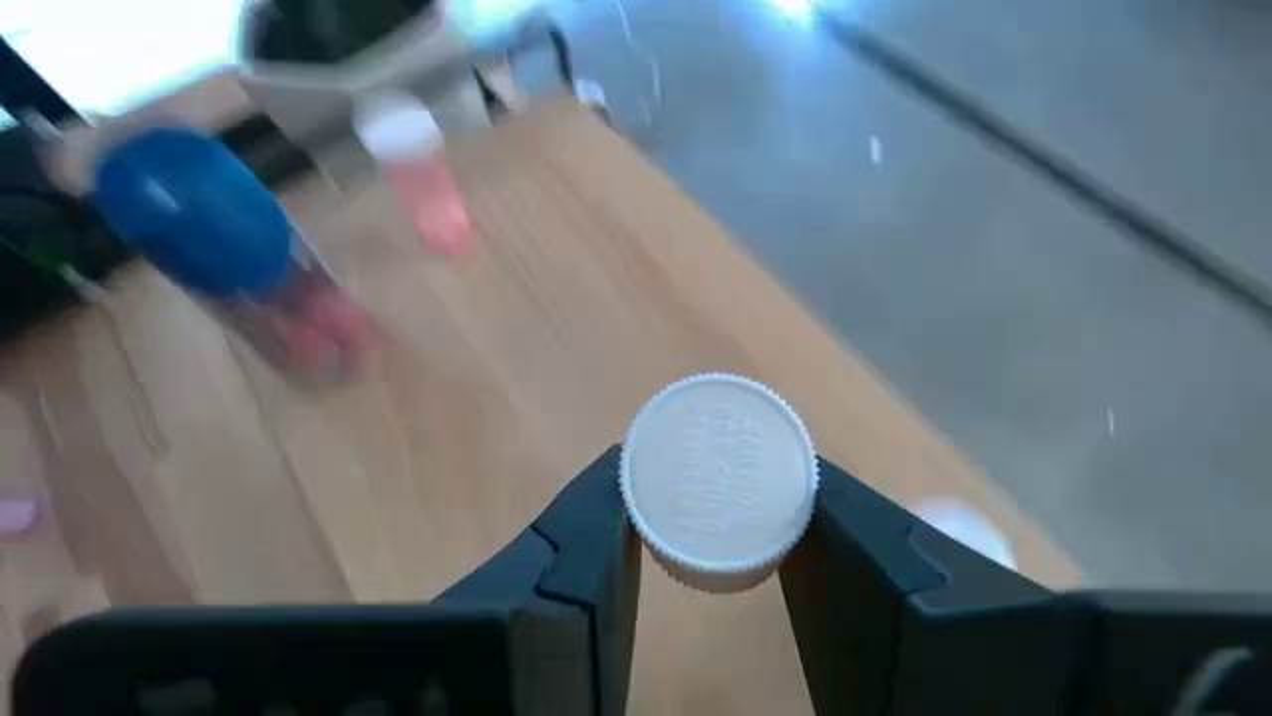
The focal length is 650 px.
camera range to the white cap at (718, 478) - 8.3 centimeters
